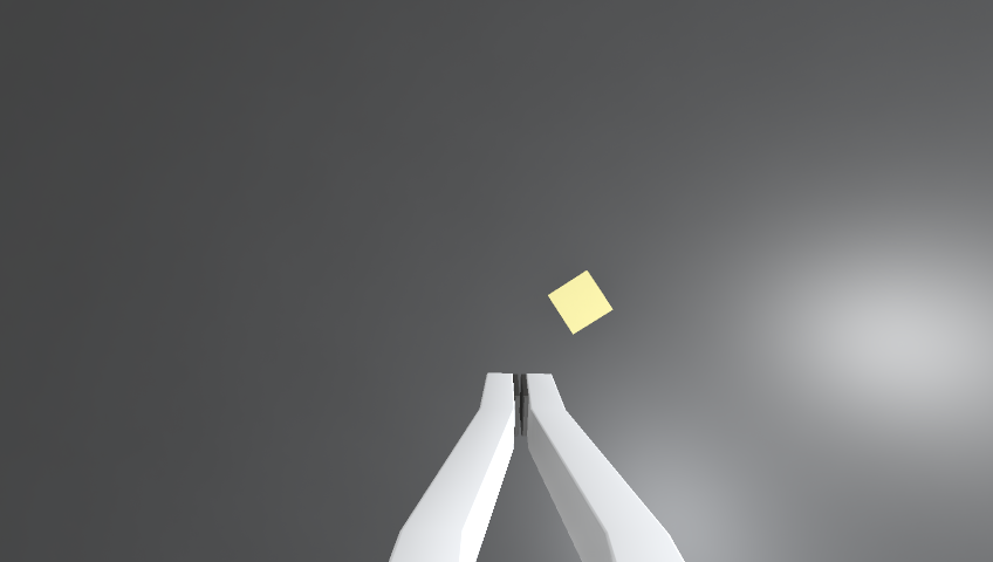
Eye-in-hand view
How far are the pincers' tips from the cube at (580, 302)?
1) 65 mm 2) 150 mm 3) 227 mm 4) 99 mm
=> 4) 99 mm
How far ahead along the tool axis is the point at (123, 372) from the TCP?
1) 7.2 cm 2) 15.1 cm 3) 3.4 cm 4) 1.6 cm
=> 2) 15.1 cm
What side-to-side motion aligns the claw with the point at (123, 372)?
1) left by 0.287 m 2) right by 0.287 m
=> 1) left by 0.287 m
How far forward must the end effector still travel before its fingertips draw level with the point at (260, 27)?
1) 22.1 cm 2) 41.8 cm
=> 1) 22.1 cm
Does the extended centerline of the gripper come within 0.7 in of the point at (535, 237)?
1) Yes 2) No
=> 2) No
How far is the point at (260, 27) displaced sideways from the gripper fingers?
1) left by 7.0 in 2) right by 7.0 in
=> 1) left by 7.0 in
